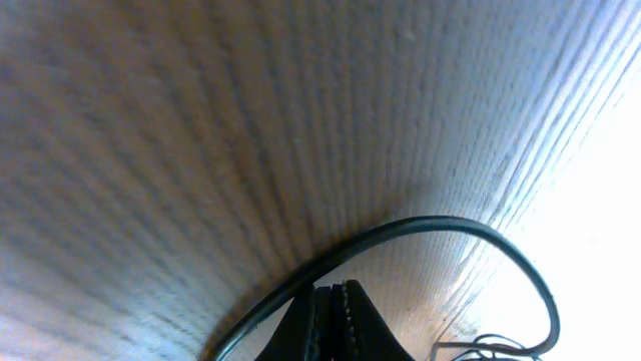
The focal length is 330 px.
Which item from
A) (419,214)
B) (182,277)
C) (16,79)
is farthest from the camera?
(419,214)

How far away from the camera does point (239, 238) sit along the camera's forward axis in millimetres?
67

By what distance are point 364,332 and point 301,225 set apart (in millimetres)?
26

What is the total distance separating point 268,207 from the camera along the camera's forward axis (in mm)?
67

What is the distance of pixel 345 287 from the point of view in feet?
0.264

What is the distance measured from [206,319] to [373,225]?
0.159 feet

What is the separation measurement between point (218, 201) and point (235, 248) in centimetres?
1.4

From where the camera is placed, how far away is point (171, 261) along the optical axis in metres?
0.062

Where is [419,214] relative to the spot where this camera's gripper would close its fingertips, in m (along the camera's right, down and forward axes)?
(0.030, -0.024, 0.005)

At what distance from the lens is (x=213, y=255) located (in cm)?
6.7

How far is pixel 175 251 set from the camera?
61mm

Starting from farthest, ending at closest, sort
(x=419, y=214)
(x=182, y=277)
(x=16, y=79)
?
1. (x=419, y=214)
2. (x=182, y=277)
3. (x=16, y=79)

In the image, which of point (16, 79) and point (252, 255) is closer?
point (16, 79)

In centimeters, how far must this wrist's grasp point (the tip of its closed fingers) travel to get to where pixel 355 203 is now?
3.3

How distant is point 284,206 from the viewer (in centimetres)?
6.9

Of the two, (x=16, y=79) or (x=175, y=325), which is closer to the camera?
(x=16, y=79)

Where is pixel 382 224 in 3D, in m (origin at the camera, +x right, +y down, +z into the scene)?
(0.017, 0.012, 0.092)

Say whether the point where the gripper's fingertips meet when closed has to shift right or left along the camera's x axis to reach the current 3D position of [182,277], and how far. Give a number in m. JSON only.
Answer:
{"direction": "left", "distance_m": 0.028}

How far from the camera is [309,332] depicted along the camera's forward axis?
2.56 inches

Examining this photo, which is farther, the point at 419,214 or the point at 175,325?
the point at 419,214

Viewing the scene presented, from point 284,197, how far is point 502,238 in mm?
114

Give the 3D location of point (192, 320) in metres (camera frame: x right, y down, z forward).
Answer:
(-0.031, 0.033, 0.076)

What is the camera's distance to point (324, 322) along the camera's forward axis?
0.068 meters

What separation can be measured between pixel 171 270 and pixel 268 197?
0.024 m

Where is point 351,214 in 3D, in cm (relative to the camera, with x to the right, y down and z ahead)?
(0.7, 0.8, 8.3)
